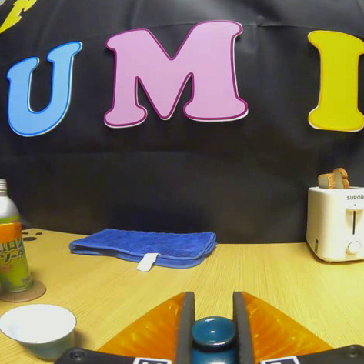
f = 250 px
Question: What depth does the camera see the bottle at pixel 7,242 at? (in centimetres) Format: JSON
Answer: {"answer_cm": 28.9}

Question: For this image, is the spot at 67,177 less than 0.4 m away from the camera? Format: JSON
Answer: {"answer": false}

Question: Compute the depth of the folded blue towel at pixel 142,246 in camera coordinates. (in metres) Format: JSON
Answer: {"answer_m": 0.577}

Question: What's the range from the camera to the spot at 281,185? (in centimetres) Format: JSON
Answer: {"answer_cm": 58.7}

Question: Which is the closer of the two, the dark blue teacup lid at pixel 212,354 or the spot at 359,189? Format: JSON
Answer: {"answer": "dark blue teacup lid at pixel 212,354"}

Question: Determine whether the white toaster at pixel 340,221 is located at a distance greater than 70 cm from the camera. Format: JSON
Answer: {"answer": false}

